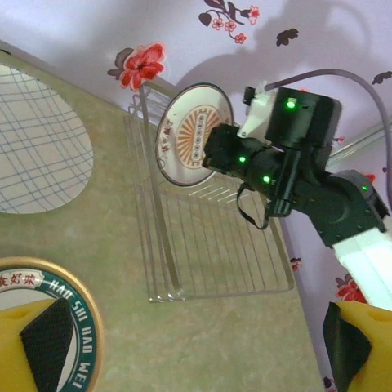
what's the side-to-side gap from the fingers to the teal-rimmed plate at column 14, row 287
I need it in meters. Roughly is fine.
Probably 0.22 meters left.
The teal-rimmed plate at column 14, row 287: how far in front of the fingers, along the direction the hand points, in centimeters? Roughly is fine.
Around 20 centimeters forward.
